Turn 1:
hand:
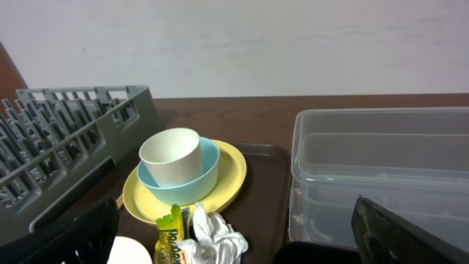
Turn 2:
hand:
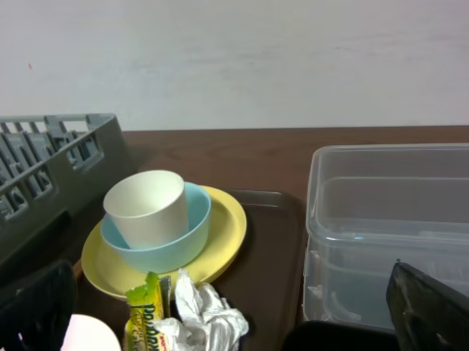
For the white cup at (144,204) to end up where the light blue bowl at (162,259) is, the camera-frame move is 2.1 cm to the right, 5.1 cm down and 1.7 cm back.
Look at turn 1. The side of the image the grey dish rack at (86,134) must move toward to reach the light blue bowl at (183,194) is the right.
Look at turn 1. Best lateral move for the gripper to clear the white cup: right.
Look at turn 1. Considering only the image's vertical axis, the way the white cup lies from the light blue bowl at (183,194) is up.
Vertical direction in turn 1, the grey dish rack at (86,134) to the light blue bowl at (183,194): down.
